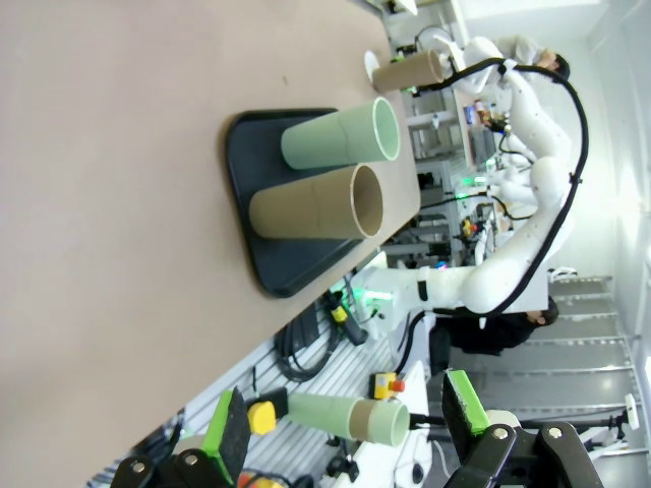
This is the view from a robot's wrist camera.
Prompt: Range to the point at (315,194) (inches)? Number only.
Response: 16.1

Prompt: Where in the image do you see a red stop button, and how far from the camera (in inches)?
Response: (385,384), 41.4 inches

Prompt: What is the depth value of the point at (619,380) (inches)? Number only.
Response: 110.0

